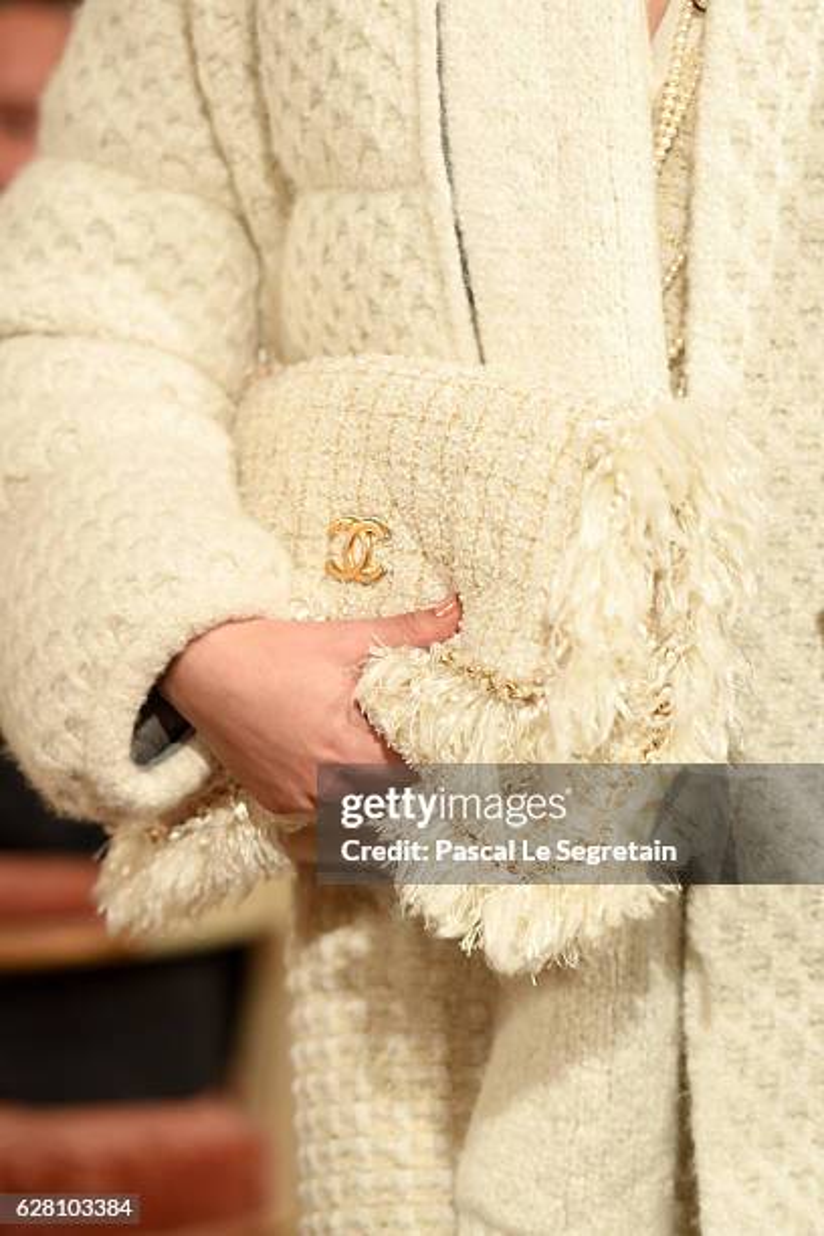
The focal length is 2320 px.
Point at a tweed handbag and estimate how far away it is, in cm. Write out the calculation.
Location: (526, 574)
Edge pixels: (108, 907), (713, 410)
Span in pixels = sqrt((713 - 108)^2 + (907 - 410)^2) = 783 px
Physical span: about 38.0 cm
Distance = focal length * physical span / span in pixels = 2320 * 38.0 / 783 = 112.6 cm
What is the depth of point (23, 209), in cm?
133.5
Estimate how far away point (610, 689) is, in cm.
109.2
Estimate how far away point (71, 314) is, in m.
1.30
